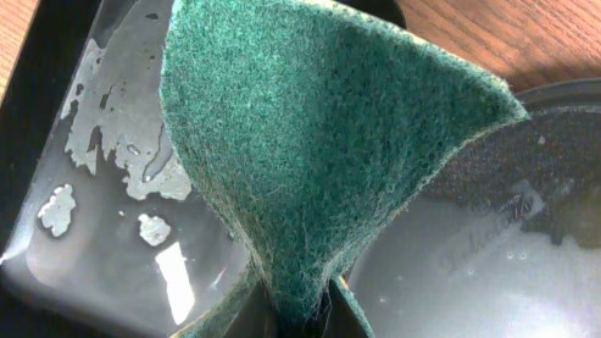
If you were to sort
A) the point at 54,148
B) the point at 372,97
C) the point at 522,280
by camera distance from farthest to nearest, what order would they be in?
the point at 522,280, the point at 54,148, the point at 372,97

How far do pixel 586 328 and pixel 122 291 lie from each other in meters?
0.314

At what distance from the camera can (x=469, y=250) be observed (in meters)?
0.265

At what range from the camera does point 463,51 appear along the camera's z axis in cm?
25.6

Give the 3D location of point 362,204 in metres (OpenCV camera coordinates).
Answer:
(0.012, 0.007, 0.079)

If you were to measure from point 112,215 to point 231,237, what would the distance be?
0.253 ft

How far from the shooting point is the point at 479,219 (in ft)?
0.863

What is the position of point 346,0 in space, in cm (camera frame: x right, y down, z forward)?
(2.7, -9.8, 22.8)

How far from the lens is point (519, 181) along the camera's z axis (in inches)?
10.30

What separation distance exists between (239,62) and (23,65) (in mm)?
191

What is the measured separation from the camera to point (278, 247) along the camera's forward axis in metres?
0.080

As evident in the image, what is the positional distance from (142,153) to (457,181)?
0.205 metres

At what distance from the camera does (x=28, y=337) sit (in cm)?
23.9

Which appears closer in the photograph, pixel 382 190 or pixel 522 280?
pixel 382 190

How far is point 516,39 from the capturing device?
257 mm

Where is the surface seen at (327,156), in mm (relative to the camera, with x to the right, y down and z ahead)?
(5, -2, 77)

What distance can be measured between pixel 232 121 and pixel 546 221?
0.856 ft

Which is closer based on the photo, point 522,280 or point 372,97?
point 372,97

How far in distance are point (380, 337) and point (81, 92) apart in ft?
0.825

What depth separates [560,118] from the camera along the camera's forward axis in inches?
10.13

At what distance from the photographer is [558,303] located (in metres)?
0.271

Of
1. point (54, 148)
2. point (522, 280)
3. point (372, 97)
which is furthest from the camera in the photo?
point (522, 280)

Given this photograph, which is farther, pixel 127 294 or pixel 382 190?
pixel 127 294
